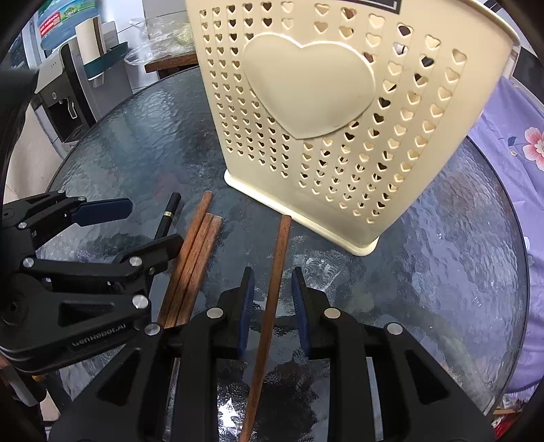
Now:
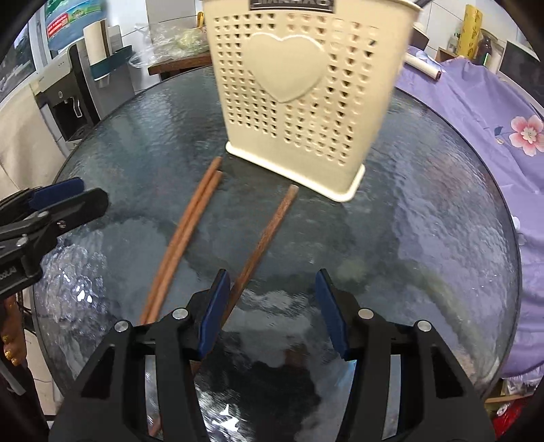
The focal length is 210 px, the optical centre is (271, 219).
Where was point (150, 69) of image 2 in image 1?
[147, 66]
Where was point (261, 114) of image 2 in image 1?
[269, 148]
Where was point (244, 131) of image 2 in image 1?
[246, 163]
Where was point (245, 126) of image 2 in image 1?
[247, 158]
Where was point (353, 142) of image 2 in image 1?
[391, 201]
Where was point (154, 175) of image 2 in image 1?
[141, 211]
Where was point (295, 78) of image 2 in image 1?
[322, 108]
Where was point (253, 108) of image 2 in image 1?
[257, 138]
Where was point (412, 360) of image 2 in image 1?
on the gripper
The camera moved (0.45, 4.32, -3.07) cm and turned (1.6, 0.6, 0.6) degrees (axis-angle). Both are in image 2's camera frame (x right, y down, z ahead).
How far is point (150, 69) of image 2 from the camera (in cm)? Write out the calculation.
Match in image 1: (147, 66)
Lens distortion: too large to triangulate
Depth ~ 54.3 cm
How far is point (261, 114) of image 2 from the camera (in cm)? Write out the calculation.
Match in image 1: (269, 148)
Lens distortion: too large to triangulate
Depth ~ 14.7 cm
